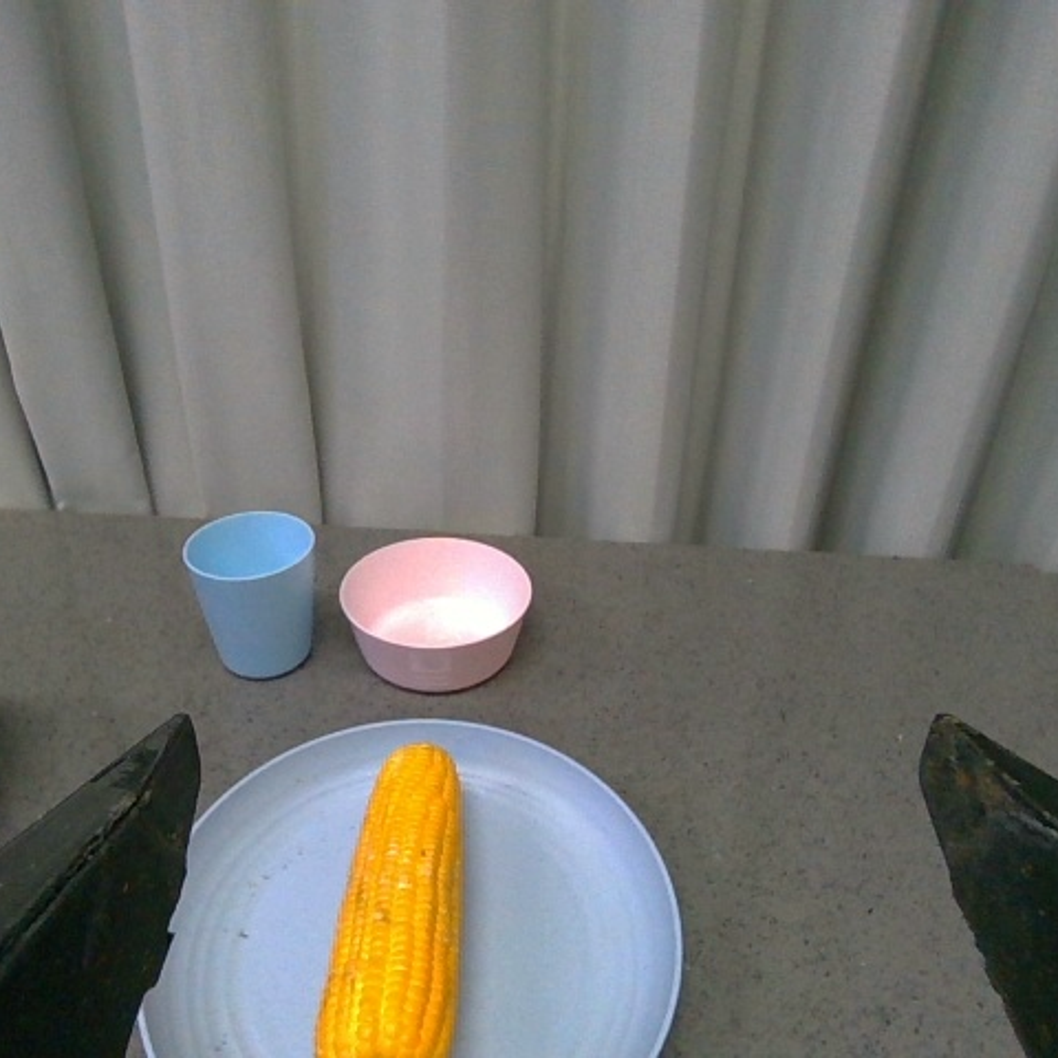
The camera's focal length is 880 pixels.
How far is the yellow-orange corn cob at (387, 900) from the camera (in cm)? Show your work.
Actual size ≈ 4.7 cm
Edge pixels: (344, 897), (461, 907)
Size in pixels = √((461 − 344)² + (907 − 897)²) = 117 px
Distance from the camera = focal length × actual size / size in pixels = 880 × 4.7 / 117 = 35.4 cm
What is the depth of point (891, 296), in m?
0.63
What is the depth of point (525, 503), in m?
0.71
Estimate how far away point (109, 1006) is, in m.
0.08
